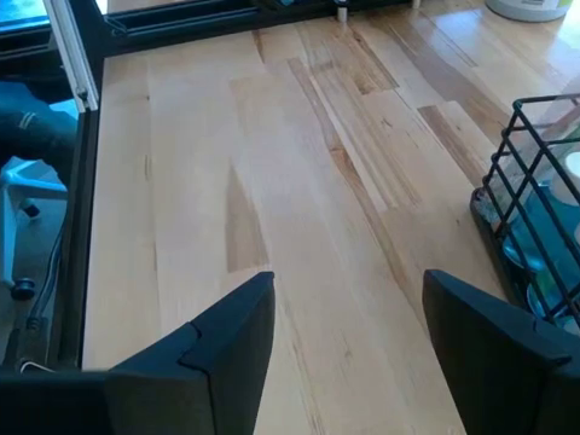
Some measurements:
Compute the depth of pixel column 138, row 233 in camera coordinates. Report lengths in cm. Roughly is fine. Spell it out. Thirty-two centimetres.
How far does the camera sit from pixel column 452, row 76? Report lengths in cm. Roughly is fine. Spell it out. Forty-two centimetres.
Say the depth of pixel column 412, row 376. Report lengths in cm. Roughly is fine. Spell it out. Twenty-three centimetres.
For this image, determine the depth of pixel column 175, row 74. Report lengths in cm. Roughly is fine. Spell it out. Forty-six centimetres.
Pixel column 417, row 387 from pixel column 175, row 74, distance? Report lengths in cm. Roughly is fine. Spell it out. Forty-one centimetres.
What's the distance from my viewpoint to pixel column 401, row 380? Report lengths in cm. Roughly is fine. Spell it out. Twenty-three centimetres.
